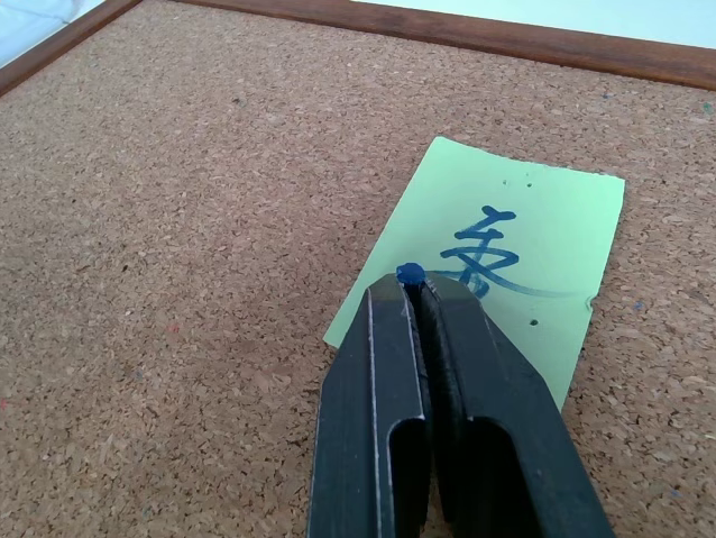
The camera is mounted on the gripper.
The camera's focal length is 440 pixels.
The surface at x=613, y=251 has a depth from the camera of 4 inches.
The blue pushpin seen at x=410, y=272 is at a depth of 4 inches.
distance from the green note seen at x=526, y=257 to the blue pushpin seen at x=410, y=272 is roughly 1 inch
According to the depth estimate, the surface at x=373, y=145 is 5 inches from the camera.
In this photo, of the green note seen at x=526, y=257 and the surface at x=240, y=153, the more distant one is the surface at x=240, y=153.
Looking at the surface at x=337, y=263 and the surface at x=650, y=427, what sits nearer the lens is the surface at x=650, y=427.
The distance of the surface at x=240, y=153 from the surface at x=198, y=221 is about 1 inch.
